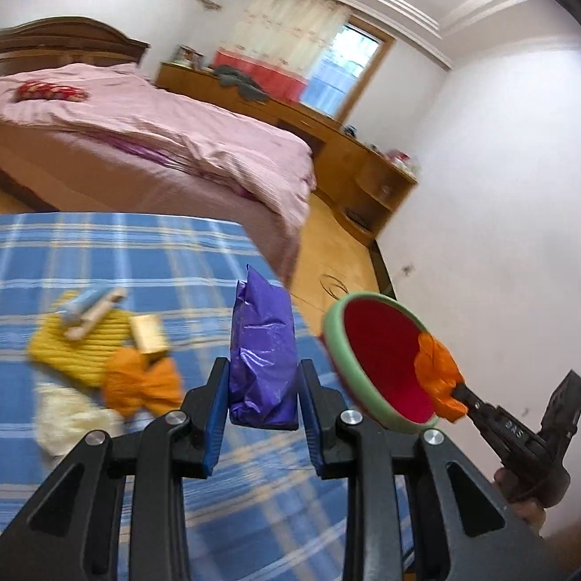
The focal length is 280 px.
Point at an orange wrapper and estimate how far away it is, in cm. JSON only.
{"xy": [141, 384], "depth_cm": 18.6}
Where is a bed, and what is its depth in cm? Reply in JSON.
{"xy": [145, 134], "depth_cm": 75.4}
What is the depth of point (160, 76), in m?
2.391
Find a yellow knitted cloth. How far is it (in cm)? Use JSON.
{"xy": [88, 345], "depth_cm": 18.9}
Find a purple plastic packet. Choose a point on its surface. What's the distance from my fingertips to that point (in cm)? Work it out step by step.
Where the fingertips would meet: at (266, 367), depth: about 13.1 cm
Purple plastic packet: at (263, 357), depth: about 11.2 cm
Ahead = object depth - fingertip depth = 11.2 - 13.1 = -1.9 cm
Right of the fingertips: about -0.1 cm
Down from the fingertips: about -0.9 cm
Distance = sqrt(ahead^2 + right^2 + down^2) = sqrt((-1.9)^2 + (-0.1)^2 + (-0.9)^2) = 2.1 cm
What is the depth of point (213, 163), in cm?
76.2
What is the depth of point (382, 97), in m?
2.463
